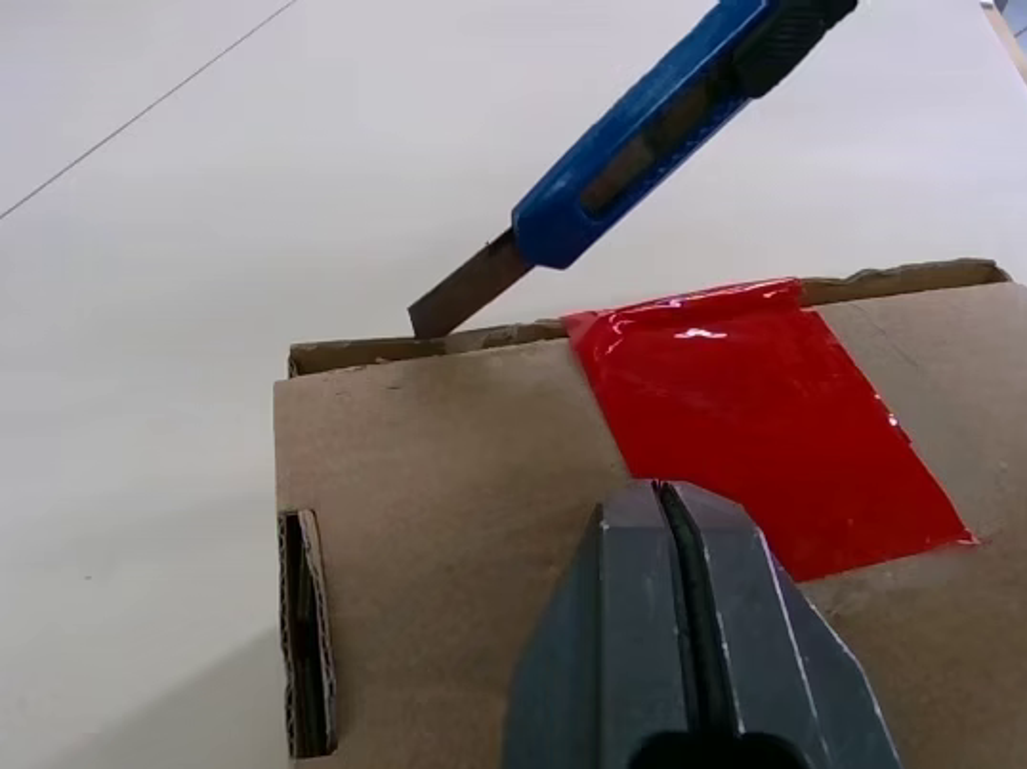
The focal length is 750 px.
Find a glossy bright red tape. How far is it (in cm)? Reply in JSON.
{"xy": [732, 392], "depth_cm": 12.7}
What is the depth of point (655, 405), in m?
0.123
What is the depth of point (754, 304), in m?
0.142
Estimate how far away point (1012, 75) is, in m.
0.389
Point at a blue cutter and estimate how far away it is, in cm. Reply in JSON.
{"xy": [749, 42], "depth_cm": 10.2}
